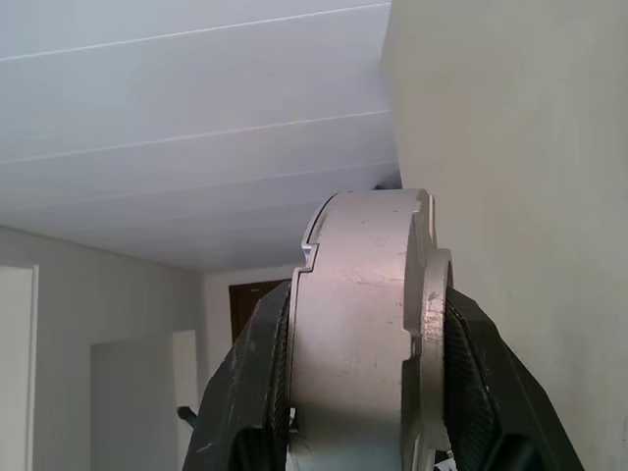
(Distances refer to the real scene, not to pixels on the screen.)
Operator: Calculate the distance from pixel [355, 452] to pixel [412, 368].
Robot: Straight line: 20 mm.
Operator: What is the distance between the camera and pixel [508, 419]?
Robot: Maybe 62 mm.
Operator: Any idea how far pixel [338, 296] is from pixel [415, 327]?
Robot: Looks like 17 mm.
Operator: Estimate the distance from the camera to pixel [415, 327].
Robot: 80 mm from the camera.
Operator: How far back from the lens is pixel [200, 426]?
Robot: 65 mm or so.
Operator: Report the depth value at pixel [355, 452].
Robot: It's 75 mm away.
